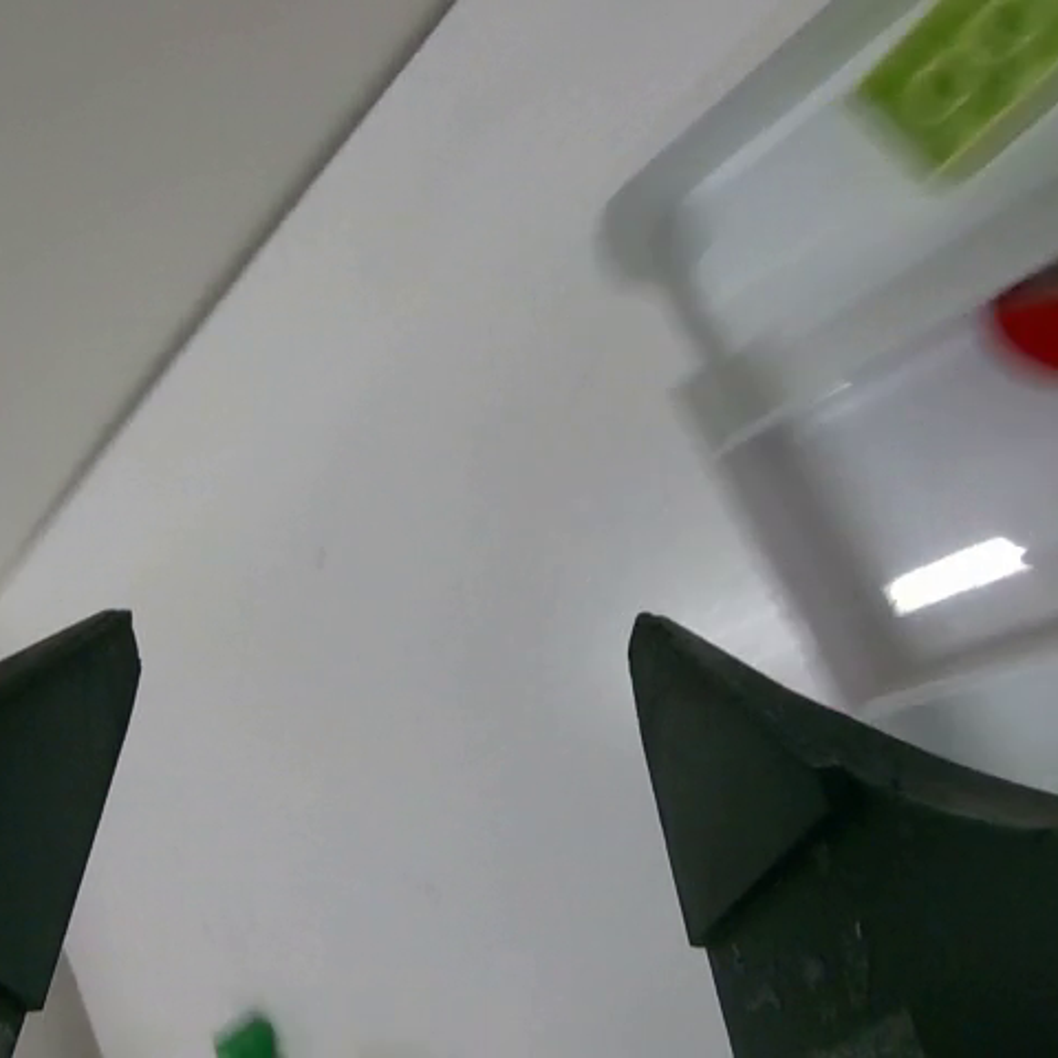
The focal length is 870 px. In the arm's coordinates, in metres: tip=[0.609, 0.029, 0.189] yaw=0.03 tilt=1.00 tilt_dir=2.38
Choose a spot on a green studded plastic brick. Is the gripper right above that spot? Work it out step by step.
Green studded plastic brick: at (979, 67)
Where the gripper would land: (803, 505)
Gap right in the image ≈ 0.038 m
Gap up in the image ≈ 0.108 m
Image right, in the arm's axes = (cos(yaw), sin(yaw)) = (cos(0.03), sin(0.03)) = (1.000, 0.030)
Image up, in the arm's axes = (-sin(yaw), cos(yaw)) = (-0.030, 1.000)
Move = gap right × image right + gap up × image up = 0.038 × (1.000, 0.030) + 0.108 × (-0.030, 1.000) = (0.035, 0.109) m
Goal = tip + move = (0.609, 0.029) + (0.035, 0.109) = (0.644, 0.138) m
Distance to move = √(0.035² + 0.109²) = 0.114 m
Lined up (within 0.02 m)? 0.114 ≥ 0.02, so no
